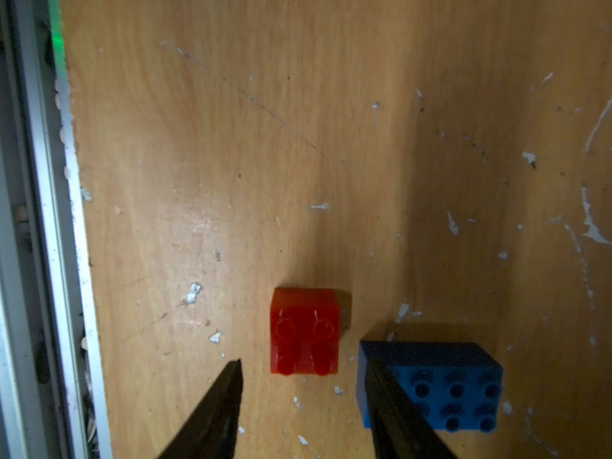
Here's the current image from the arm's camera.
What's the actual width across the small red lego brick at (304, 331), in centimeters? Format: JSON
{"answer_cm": 3.1}
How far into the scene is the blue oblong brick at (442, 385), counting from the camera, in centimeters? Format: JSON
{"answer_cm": 12.1}
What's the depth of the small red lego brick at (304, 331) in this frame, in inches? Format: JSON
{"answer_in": 4.5}
